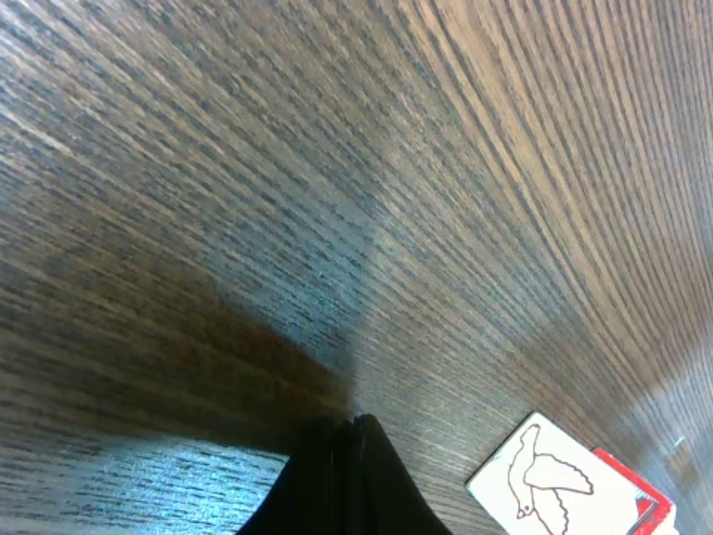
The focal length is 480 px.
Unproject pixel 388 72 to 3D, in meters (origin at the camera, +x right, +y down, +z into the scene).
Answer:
(0.005, -0.030, 0.073)

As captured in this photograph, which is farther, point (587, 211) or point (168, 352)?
point (587, 211)

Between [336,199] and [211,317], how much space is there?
0.027 metres

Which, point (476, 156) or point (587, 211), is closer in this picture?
point (476, 156)

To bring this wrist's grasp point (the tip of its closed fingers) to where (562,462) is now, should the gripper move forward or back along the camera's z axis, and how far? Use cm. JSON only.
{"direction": "forward", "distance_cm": 3.3}

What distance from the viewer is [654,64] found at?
0.108 m

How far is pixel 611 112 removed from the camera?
4.19 inches

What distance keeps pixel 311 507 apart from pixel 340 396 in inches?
1.39

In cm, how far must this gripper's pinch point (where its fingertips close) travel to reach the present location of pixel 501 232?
5.3

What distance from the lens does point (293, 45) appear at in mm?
64

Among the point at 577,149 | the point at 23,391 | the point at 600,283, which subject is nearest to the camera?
the point at 23,391

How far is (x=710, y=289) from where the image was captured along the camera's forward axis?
0.180 metres

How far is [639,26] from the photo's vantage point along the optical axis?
101 millimetres

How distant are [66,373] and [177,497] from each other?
0.033m

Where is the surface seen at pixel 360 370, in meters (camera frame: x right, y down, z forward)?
(0.001, 0.020, 0.096)

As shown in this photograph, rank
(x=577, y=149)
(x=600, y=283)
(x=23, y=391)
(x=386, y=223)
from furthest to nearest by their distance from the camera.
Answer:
(x=600, y=283), (x=577, y=149), (x=386, y=223), (x=23, y=391)

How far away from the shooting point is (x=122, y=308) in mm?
66

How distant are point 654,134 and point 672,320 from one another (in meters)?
0.083

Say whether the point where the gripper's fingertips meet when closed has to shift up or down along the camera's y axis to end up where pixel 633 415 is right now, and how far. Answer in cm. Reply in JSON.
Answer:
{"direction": "down", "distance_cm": 2.4}

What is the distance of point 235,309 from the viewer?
7.5 centimetres

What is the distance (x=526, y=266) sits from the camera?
11.2cm

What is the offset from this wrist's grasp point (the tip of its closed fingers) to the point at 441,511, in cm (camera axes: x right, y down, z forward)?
(2.7, 3.6, 4.1)

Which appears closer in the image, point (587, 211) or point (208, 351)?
point (208, 351)

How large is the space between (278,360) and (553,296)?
75mm

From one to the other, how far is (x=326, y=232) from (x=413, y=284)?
24 millimetres

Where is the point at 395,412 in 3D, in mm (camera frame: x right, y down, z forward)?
(9, 32, 107)

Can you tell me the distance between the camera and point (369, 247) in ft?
0.278
